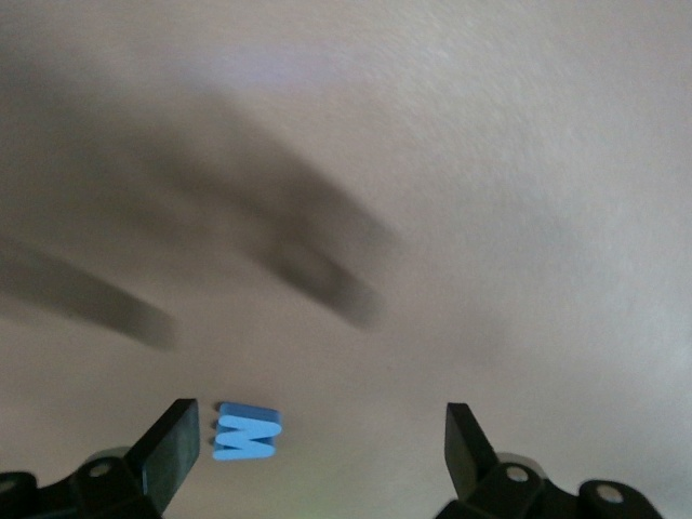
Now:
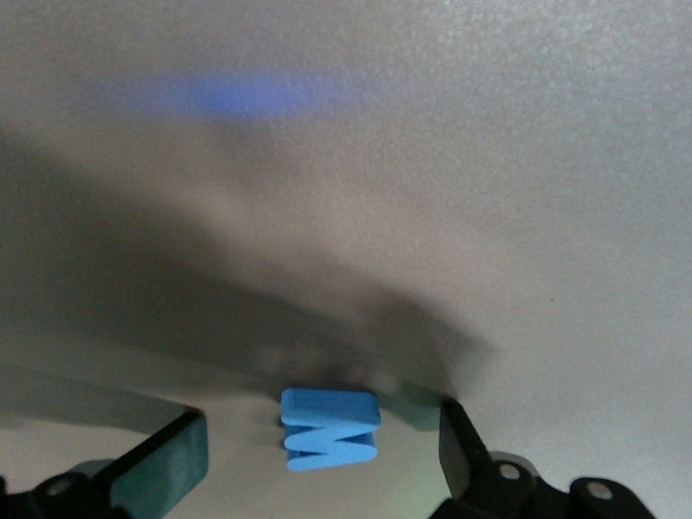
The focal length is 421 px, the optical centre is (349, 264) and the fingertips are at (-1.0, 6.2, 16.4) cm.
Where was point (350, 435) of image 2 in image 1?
[259, 437]
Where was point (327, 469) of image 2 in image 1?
[238, 460]
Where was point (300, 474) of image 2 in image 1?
[220, 462]
